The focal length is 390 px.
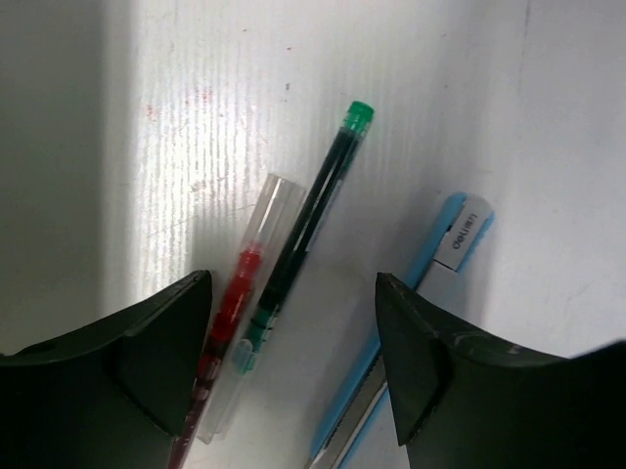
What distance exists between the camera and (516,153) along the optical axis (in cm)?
15.3

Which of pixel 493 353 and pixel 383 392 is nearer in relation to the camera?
pixel 493 353

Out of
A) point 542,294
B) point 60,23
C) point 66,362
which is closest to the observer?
point 66,362

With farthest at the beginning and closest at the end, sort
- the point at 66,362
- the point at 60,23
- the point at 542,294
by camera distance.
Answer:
the point at 542,294
the point at 60,23
the point at 66,362

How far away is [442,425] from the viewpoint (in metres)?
0.075

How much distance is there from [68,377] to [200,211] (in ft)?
0.305

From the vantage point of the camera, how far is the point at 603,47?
15.0 centimetres

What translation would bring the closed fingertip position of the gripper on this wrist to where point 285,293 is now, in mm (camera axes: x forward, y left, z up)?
(3, 3, -5)

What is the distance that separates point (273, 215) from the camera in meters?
0.150

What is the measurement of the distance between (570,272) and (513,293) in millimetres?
26

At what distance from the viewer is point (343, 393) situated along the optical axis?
159mm

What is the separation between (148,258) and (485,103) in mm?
146

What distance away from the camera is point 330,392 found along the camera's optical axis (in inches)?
6.27

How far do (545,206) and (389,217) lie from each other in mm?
65

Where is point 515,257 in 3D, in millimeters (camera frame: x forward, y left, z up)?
(158, -87, -8)

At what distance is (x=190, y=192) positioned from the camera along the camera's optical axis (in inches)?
5.79

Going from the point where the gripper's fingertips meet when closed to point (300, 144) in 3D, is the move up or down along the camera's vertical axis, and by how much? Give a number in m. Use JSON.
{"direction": "up", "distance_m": 0.053}

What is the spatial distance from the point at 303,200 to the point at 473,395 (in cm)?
10.1

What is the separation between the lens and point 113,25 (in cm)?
13.9

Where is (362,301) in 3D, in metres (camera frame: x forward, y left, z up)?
(0.156, -0.023, -0.026)

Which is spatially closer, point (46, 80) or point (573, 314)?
point (46, 80)

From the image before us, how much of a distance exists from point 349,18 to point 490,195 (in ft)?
0.290

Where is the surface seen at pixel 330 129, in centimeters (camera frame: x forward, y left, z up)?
(14.8, -0.9, 4.2)

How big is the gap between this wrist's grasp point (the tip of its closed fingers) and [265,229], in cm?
2.3

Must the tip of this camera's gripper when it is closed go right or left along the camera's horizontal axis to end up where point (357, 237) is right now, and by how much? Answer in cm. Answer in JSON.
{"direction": "right", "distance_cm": 2.6}

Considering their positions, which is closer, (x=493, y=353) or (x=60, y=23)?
(x=493, y=353)

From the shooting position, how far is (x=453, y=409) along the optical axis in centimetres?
7.0
